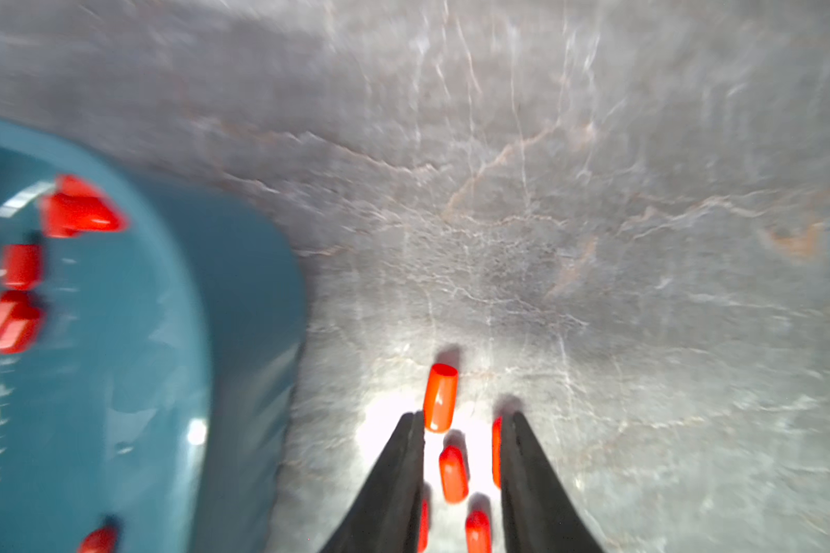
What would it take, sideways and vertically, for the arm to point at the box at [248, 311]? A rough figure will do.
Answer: 2 inches to the left, 1 inch up
